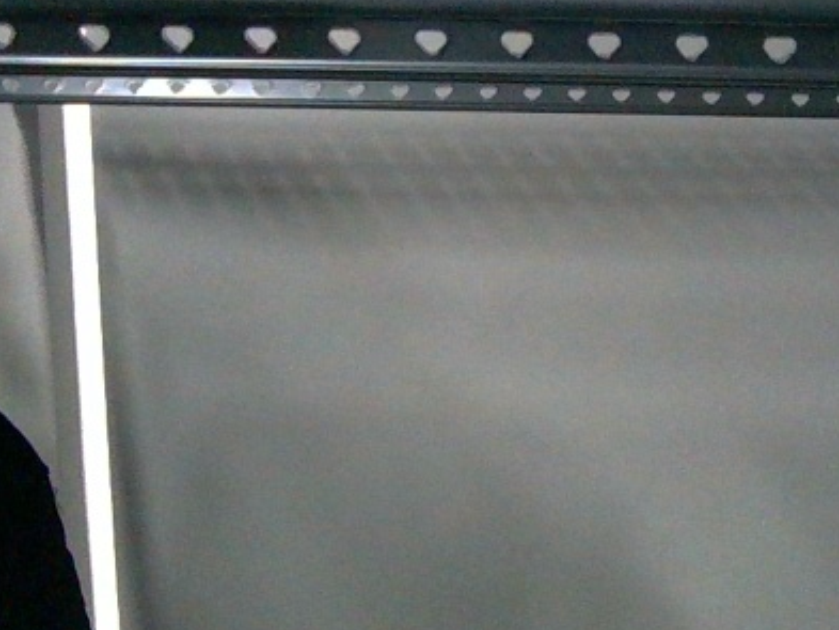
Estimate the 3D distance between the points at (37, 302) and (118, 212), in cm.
18.2
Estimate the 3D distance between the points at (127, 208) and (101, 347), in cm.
23.5
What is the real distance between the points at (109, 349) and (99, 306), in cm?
7.2
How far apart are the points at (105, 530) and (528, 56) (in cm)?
133.0
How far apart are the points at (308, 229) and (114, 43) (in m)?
0.678
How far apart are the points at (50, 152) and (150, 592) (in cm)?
79.7
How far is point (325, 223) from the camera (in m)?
1.252
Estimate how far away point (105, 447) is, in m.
1.325
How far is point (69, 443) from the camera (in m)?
1.286
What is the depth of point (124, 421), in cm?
130.6
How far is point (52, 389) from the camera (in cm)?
125.9
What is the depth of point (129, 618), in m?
1.422
